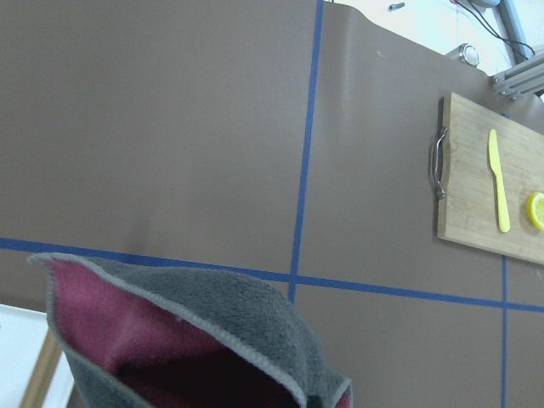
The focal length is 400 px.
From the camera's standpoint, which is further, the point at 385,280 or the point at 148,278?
the point at 385,280

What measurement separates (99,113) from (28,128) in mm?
68

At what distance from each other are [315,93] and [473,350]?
45.4 centimetres

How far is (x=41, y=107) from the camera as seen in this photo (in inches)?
15.40

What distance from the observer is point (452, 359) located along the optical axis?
582 mm

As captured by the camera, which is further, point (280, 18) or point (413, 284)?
point (413, 284)

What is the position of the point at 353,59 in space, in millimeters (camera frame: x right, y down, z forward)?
(118, -214, 576)

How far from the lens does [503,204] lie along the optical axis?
64.8 centimetres

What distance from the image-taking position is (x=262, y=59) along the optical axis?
0.510m

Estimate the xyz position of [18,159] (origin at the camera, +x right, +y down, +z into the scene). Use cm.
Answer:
(-24.3, -4.5, 37.6)

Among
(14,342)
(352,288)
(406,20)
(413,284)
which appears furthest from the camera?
(406,20)

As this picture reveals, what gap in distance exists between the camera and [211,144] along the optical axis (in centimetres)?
46.4

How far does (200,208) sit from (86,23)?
0.232 meters

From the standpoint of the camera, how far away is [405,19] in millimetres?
788

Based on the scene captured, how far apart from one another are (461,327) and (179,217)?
1.495ft

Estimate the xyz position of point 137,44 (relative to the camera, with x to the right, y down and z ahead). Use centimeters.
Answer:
(-15.1, -18.1, 44.2)

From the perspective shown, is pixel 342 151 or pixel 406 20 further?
pixel 406 20

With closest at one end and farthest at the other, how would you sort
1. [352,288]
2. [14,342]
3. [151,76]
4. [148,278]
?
[148,278] → [14,342] → [151,76] → [352,288]

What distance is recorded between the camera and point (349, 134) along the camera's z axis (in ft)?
1.822

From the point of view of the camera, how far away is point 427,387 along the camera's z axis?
0.554 metres

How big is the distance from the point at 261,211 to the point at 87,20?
11.09 inches

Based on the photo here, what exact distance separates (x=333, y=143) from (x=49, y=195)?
13.67 inches

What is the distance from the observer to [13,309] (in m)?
0.353
